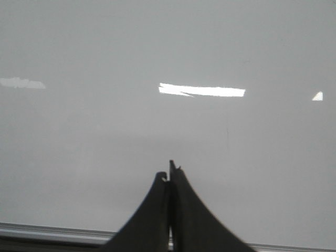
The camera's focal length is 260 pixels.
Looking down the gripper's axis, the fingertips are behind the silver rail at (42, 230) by 20 centimetres.
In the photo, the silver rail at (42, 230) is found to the left of the gripper.
